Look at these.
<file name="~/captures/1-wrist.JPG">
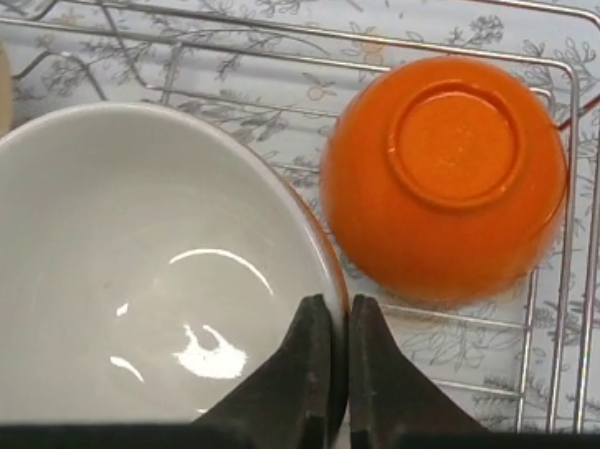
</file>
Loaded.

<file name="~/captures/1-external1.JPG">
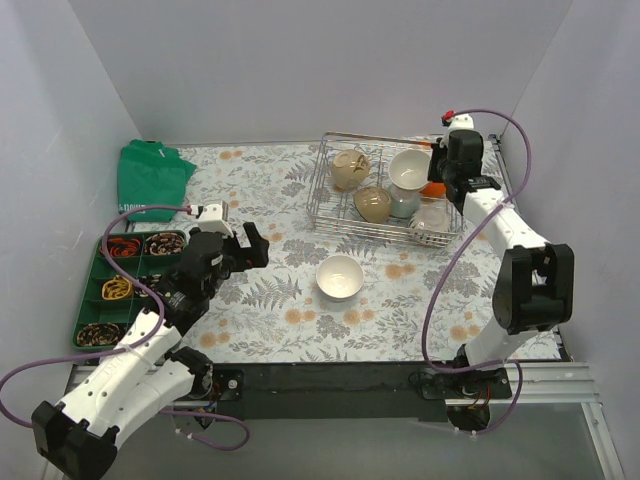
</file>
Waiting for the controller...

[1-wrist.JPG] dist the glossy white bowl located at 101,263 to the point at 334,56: 0.212 metres.
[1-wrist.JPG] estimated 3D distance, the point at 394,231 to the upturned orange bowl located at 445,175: 0.031 metres.
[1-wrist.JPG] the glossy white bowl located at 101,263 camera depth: 0.192 metres.
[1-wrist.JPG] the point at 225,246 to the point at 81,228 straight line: 0.041 metres.
